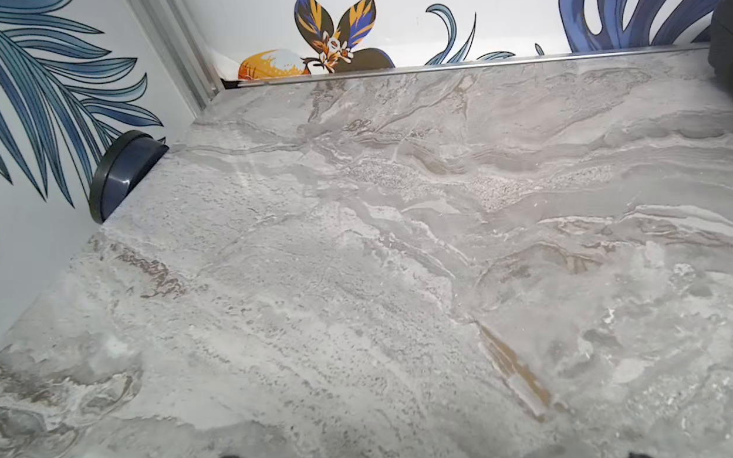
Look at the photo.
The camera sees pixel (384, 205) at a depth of 26.6 centimetres.
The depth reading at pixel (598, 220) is 20.8 centimetres.
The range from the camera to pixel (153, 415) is 20.0 centimetres.
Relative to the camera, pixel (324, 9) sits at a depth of 44.2 centimetres.
